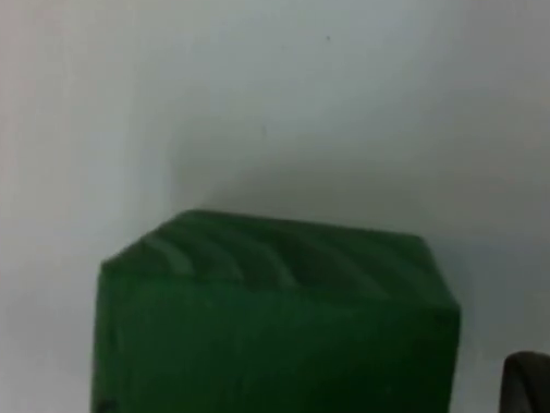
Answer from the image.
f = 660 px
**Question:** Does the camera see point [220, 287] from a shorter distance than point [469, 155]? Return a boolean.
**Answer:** True

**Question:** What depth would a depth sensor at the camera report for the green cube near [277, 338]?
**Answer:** 8.7 centimeters

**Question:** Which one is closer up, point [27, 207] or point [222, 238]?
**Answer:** Point [222, 238]

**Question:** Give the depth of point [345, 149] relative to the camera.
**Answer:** 13.5 centimeters

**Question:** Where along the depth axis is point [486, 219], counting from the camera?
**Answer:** 13.3 centimeters

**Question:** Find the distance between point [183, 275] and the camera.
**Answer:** 8.8 centimeters

